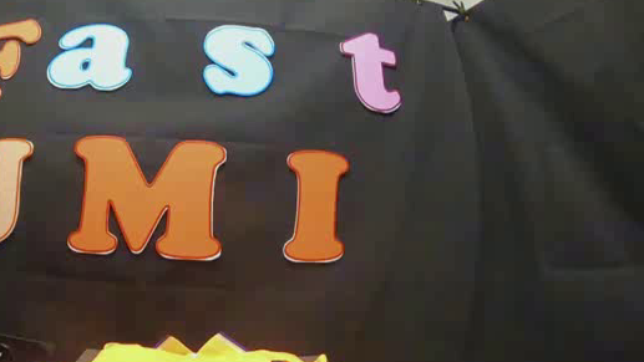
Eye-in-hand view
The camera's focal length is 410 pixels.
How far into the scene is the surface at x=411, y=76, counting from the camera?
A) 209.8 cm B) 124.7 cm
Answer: B
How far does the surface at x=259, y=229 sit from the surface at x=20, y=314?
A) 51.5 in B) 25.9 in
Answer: B
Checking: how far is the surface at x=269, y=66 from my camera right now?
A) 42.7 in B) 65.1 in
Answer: A
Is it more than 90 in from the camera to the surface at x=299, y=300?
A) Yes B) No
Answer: B
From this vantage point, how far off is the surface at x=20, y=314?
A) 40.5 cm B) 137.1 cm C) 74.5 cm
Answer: C
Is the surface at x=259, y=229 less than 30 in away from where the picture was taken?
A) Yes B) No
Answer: B
